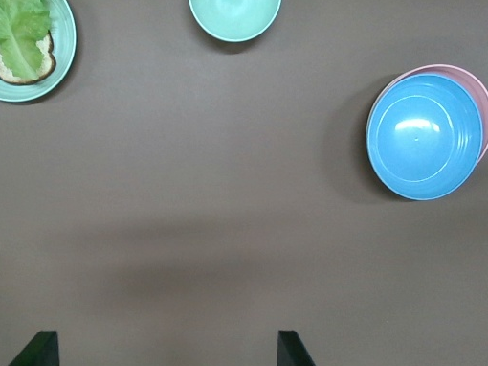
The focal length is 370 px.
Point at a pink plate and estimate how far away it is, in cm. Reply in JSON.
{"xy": [471, 83], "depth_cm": 58.4}
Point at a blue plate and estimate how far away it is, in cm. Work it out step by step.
Location: (424, 134)
Edges: (424, 74), (424, 199)
Size in the image = 199 - 74 = 125 px
True size ≈ 20.3 cm
Distance from the camera = focal length × true size / size in the image = 370 × 20.3 / 125 = 60.1 cm
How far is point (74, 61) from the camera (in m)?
0.58
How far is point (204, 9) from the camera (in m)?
0.56
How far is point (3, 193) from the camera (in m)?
0.62
